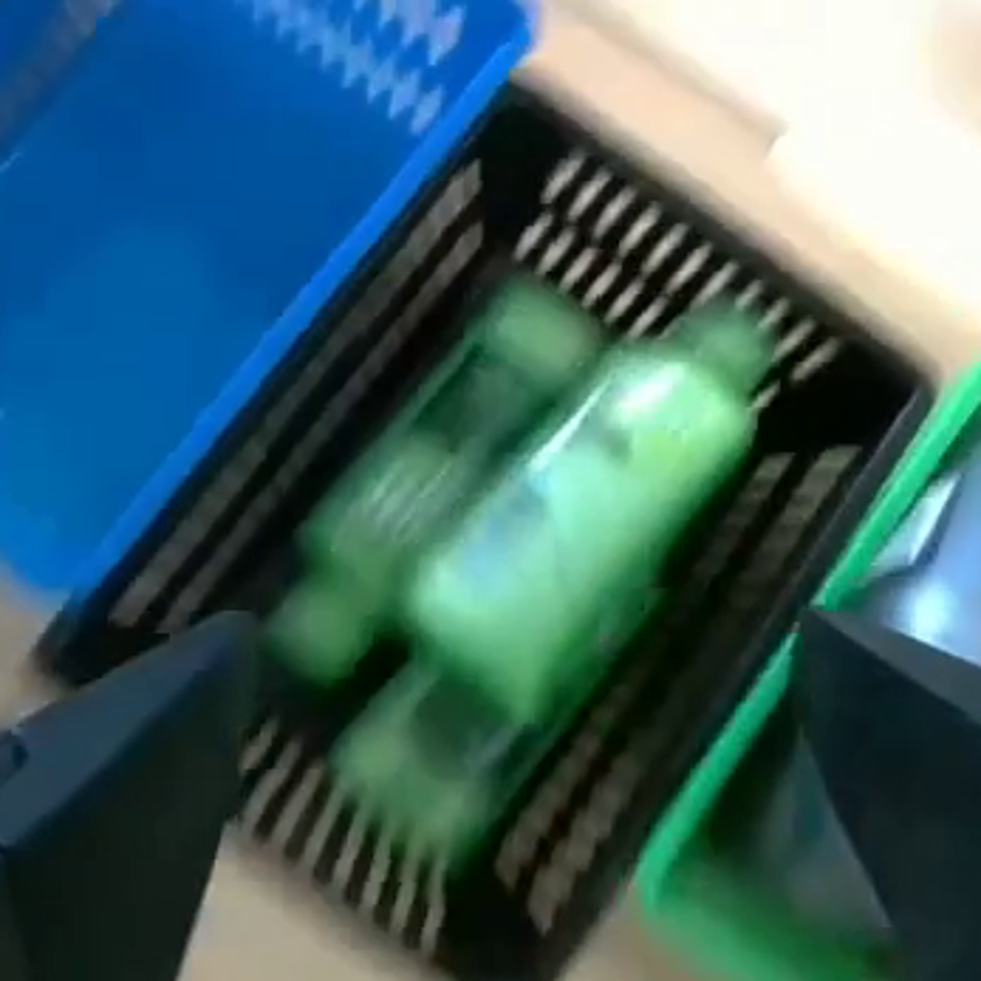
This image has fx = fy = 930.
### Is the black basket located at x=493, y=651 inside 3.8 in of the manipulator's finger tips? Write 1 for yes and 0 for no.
1

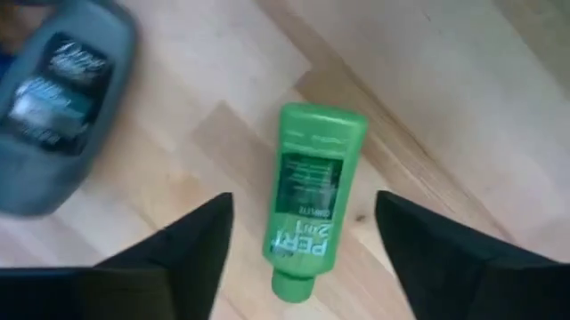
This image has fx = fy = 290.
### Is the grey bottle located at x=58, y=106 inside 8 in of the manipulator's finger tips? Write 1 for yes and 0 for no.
1

